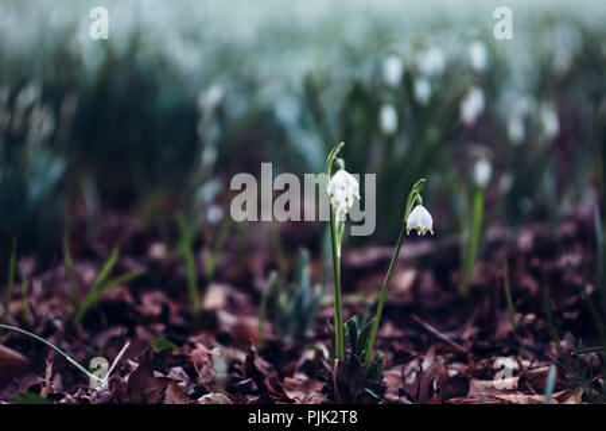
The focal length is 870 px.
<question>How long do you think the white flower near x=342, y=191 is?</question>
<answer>25 mm</answer>
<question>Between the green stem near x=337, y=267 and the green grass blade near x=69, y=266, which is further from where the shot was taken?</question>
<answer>the green grass blade</answer>
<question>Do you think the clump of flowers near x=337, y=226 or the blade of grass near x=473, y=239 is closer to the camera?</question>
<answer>the clump of flowers</answer>
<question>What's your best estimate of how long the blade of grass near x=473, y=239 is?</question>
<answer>76 mm</answer>
